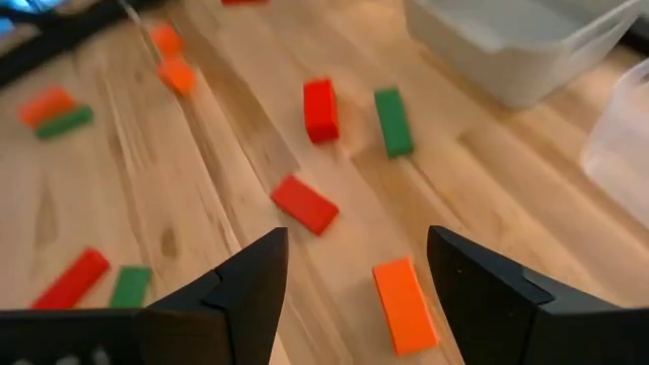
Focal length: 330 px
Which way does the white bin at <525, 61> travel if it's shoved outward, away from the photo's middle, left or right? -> Right.
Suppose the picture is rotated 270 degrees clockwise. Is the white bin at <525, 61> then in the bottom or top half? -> Top.
